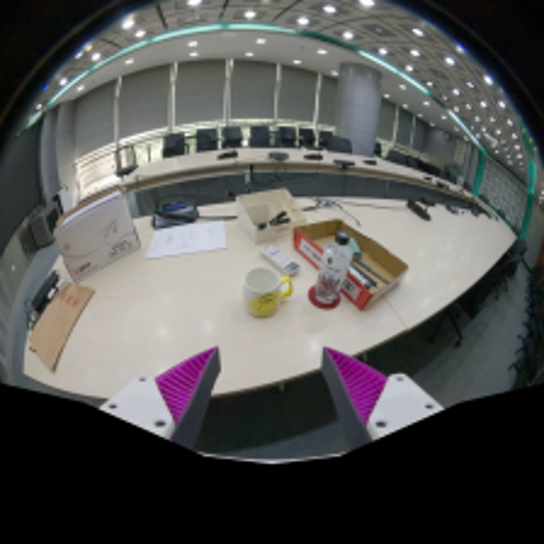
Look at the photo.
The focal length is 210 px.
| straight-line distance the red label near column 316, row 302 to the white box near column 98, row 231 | 73 centimetres |
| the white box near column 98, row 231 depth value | 51 centimetres |
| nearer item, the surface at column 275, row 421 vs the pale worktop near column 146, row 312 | the pale worktop near column 146, row 312 |
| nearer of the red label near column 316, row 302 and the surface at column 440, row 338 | the red label near column 316, row 302 |
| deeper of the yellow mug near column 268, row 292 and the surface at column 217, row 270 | the surface at column 217, row 270 |
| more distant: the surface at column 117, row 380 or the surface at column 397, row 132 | the surface at column 397, row 132 |
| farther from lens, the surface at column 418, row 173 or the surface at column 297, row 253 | the surface at column 418, row 173 |
